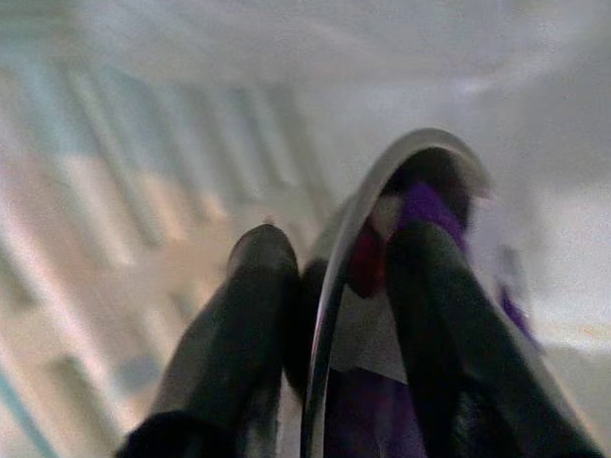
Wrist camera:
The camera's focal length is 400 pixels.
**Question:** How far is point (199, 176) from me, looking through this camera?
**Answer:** approximately 25.4 centimetres

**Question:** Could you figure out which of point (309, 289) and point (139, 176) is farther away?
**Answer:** point (139, 176)

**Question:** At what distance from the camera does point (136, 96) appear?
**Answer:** approximately 23.4 centimetres

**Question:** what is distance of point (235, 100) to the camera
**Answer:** approximately 27.6 centimetres

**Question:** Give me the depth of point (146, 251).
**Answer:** approximately 22.6 centimetres

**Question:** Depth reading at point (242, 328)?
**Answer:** approximately 6.2 centimetres

